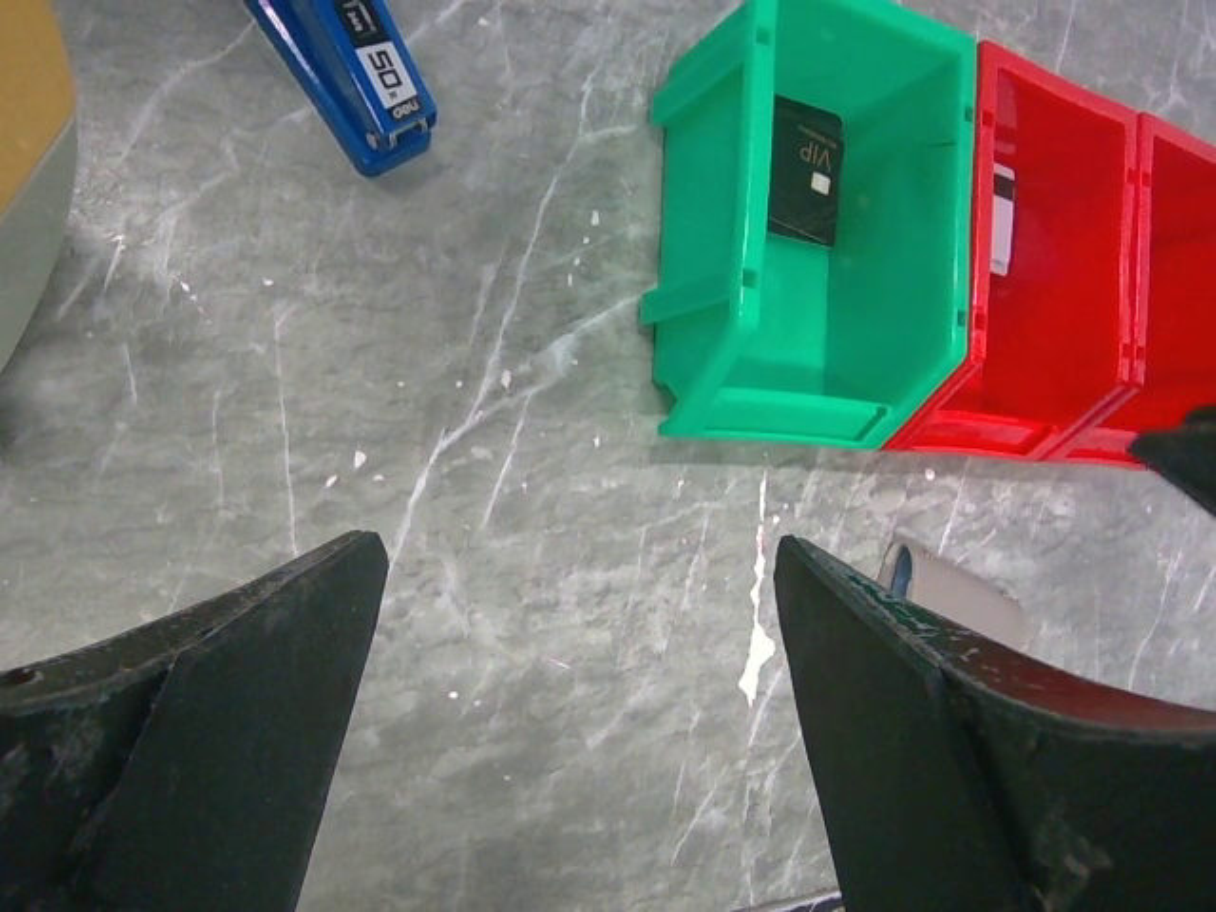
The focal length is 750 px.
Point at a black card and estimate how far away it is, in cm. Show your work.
Pixel: (808, 145)
Endpoints: (801, 241), (810, 106)
Size in the image = sqrt((810 - 801)^2 + (241 - 106)^2) = 135 px
Real size ≈ 6.6 cm
Distance from the camera = focal length * real size / size in the image = 750 * 6.6 / 135 = 36.7 cm
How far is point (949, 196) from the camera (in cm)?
31.9
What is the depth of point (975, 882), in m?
0.077
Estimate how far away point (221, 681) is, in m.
0.093
